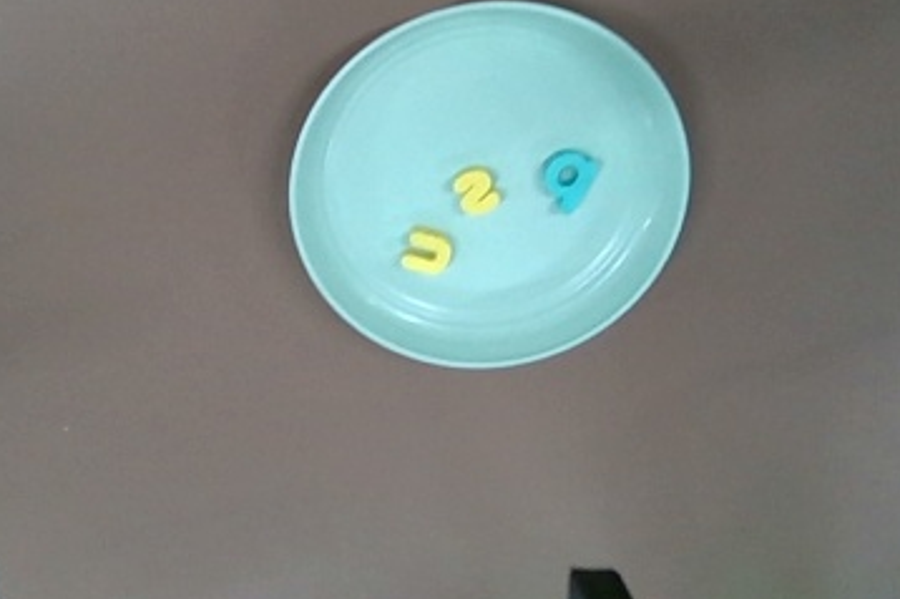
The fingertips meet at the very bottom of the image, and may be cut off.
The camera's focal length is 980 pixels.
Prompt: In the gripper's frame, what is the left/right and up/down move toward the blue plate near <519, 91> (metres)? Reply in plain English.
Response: The sideways and vertical offset from the gripper's axis to the blue plate near <519, 91> is 0.094 m right and 0.093 m up.

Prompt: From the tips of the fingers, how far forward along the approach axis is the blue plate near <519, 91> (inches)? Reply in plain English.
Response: The fingertips would draw even with the blue plate near <519, 91> after a forward move of 12.9 in.

